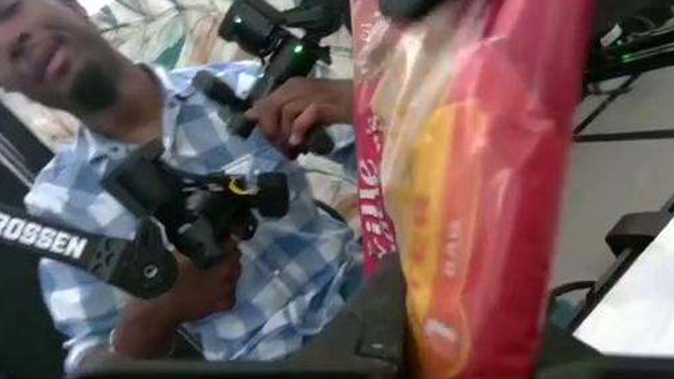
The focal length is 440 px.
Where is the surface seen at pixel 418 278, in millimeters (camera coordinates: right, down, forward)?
(13, 14, 69)

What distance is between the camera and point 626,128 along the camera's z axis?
76.75 inches

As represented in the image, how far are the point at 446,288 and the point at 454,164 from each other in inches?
0.72

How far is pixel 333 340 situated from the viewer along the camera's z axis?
63mm

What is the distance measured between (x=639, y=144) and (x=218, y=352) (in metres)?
1.924

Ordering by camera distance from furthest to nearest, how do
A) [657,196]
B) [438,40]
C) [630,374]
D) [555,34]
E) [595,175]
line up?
[595,175] > [657,196] > [438,40] > [555,34] > [630,374]

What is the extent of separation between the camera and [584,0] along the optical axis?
2.20 inches

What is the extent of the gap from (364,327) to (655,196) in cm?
178.8

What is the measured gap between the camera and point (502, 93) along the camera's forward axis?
0.189 ft

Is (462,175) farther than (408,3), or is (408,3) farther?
(408,3)

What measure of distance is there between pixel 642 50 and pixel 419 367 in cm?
60.0

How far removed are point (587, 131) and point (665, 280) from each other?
2.256 metres

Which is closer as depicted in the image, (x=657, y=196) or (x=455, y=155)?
(x=455, y=155)

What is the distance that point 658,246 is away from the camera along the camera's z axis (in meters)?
0.267

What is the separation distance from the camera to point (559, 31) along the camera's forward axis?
0.055m

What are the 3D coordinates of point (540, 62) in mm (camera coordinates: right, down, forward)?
(27, -17, 56)

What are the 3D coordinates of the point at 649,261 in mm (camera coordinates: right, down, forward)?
(202, 47, 264)

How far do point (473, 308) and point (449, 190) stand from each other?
1.7 cm

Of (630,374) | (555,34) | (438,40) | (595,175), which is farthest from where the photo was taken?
(595,175)

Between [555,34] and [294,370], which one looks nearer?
[294,370]

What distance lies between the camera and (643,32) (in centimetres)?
52.9

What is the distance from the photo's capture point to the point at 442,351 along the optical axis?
0.205ft

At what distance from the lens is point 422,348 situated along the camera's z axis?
2.64 inches
